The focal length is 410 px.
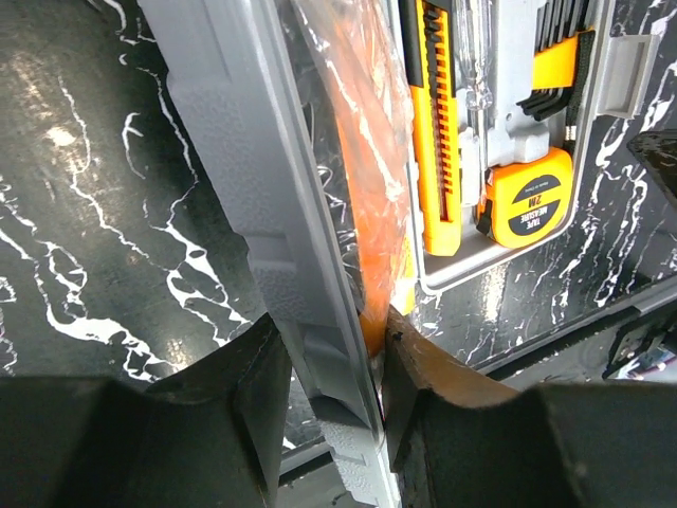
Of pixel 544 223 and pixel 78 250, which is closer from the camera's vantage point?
pixel 78 250

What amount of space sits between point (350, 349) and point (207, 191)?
0.402 ft

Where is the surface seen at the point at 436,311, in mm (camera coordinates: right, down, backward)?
(72, 40, -309)

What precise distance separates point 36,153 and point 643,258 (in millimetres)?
482

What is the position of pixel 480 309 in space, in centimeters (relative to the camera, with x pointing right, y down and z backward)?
(11.3, 4.2, -33.1)

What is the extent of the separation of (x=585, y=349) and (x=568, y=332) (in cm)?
5.3

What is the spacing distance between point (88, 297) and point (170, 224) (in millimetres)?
53

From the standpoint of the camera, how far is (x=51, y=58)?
14.4 cm

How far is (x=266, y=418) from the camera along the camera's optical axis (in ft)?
0.29

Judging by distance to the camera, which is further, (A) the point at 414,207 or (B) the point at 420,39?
(A) the point at 414,207

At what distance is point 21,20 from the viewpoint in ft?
0.45

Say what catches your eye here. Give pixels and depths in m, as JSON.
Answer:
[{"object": "yellow tape measure", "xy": [526, 207], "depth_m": 0.244}]

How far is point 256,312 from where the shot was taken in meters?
0.24

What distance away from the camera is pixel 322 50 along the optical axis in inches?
3.59

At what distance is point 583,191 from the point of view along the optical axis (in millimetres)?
306

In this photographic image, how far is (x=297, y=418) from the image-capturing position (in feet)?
1.01

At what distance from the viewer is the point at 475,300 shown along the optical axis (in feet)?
1.05
